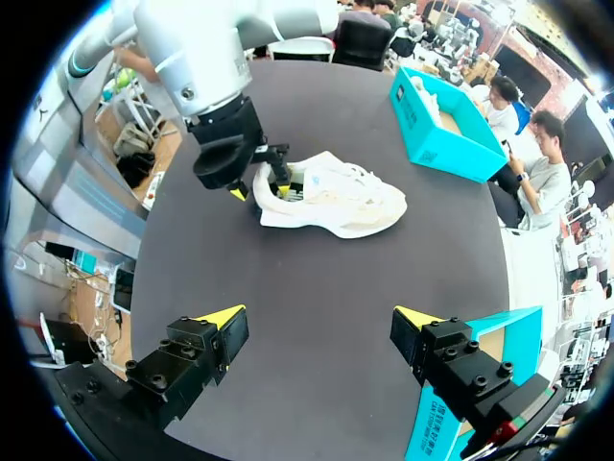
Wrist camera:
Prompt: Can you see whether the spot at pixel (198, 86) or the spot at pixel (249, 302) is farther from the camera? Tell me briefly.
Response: The spot at pixel (249, 302), by depth.

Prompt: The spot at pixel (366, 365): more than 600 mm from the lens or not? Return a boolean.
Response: false

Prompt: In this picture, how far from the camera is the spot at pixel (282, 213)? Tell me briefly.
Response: Looks like 332 mm.

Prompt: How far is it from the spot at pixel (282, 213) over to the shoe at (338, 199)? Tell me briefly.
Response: They're about 96 mm apart.

